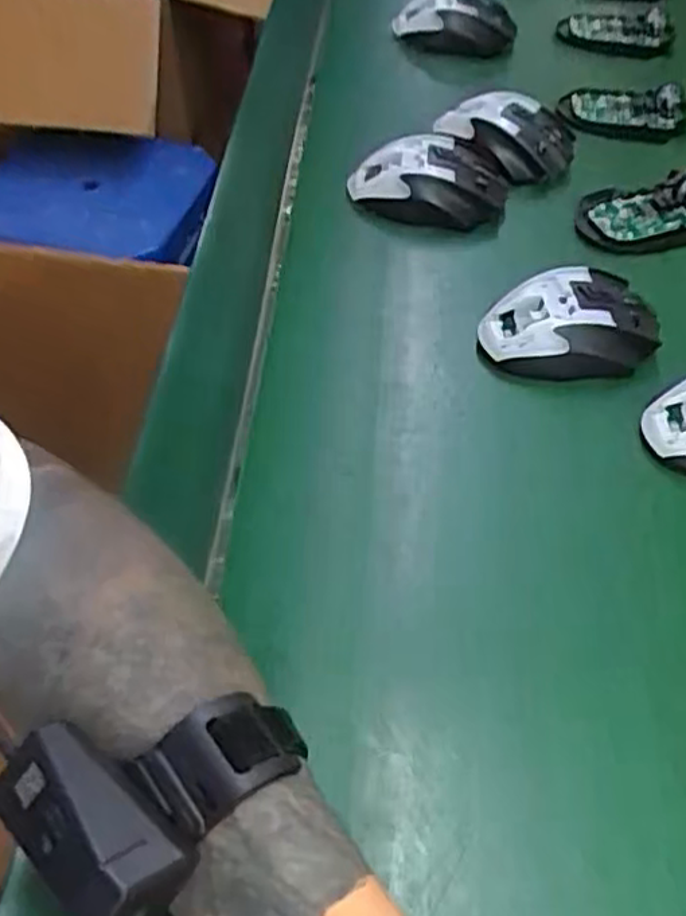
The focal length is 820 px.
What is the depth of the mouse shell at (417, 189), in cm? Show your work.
Edges: (349, 175), (506, 201)
Actual size: about 12.0 cm
Size in pixels = sqrt((506 - 349)^2 + (201 - 175)^2) = 159 px
Distance = focal length * actual size / size in pixels = 820 * 12.0 / 159 = 61.9 cm
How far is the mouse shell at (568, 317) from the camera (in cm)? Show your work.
Edges: (478, 324), (659, 322)
Actual size: about 11.6 cm
Size in pixels = sqrt((659 - 478)^2 + (324 - 322)^2) = 181 px
Distance = focal length * actual size / size in pixels = 820 * 11.6 / 181 = 52.6 cm
